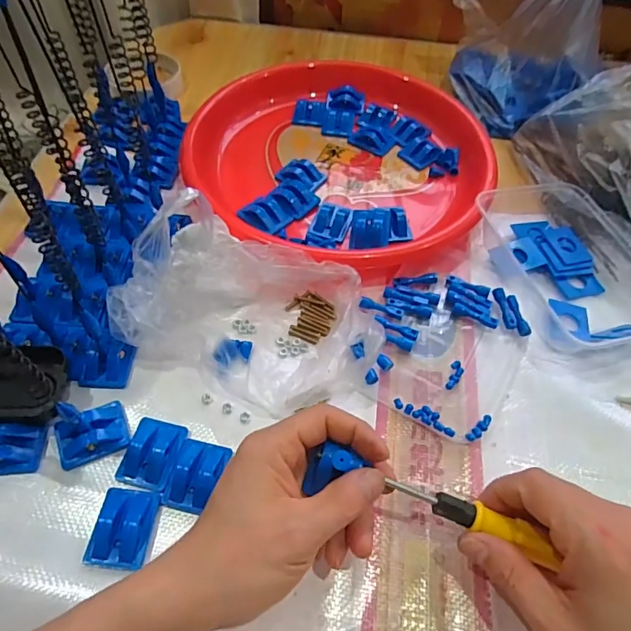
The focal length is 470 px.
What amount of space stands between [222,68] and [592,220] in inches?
18.82

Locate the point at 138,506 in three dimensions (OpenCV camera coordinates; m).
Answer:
(-0.109, 0.117, 0.289)

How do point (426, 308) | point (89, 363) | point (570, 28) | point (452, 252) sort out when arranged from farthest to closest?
point (570, 28) → point (452, 252) → point (426, 308) → point (89, 363)

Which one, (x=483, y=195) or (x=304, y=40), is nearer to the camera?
(x=483, y=195)

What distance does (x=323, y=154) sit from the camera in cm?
50.1

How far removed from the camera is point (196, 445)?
319 millimetres

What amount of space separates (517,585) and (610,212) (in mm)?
340

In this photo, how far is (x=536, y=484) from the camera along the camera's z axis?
245 millimetres

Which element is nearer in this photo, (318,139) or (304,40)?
(318,139)

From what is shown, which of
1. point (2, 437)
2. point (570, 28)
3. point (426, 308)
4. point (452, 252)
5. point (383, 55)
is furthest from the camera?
point (383, 55)

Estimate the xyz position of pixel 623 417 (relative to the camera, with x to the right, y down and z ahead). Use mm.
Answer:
(225, 75, 343)

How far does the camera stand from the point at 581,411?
34.7cm

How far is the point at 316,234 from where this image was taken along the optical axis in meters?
0.429

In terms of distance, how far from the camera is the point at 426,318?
0.382 meters

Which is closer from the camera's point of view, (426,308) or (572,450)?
(572,450)

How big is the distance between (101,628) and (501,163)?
527mm

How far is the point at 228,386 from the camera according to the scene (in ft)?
1.140

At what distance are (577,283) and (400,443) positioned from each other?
0.228 m

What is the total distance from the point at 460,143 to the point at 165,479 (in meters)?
0.432

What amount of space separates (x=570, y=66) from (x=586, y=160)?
13.4 cm

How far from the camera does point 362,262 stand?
417 millimetres

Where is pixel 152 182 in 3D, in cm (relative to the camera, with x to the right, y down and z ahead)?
(-16.2, -13.2, 46.7)

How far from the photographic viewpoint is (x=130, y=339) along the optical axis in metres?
0.340
